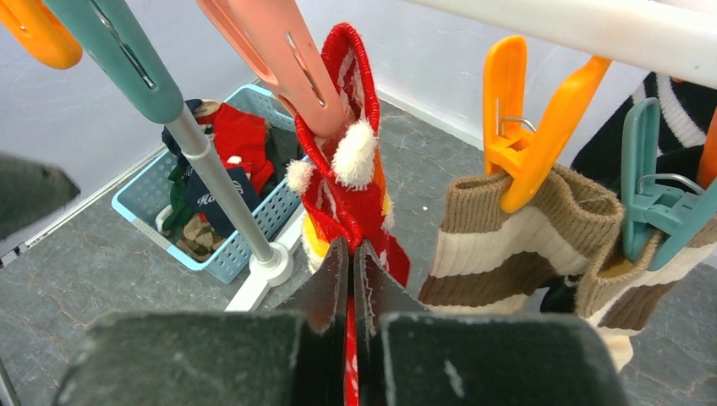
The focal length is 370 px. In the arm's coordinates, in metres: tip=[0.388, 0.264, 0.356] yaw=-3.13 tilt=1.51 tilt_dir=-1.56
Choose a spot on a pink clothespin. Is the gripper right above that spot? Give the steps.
Pink clothespin: at (262, 25)
Where the gripper would land: (352, 245)
Error right in the picture ≈ -0.014 m
Error up in the picture ≈ 0.018 m
Picture right, in the arm's axes = (cos(yaw), sin(yaw)) = (cos(-3.13), sin(-3.13)) = (-1.000, -0.012)
Picture up, in the arm's axes = (-sin(yaw), cos(yaw)) = (0.012, -1.000)
Move = error right × picture right + error up × picture up = -0.014 × (-1.000, -0.012) + 0.018 × (0.012, -1.000) = (0.014, -0.018) m
New position = tip + move = (0.388, 0.264) + (0.014, -0.018) = (0.402, 0.246) m
Distance to move = √(0.014² + (-0.018)²) = 0.023 m
Lined up (within 0.02 m)? 0.023 ≥ 0.02, so no
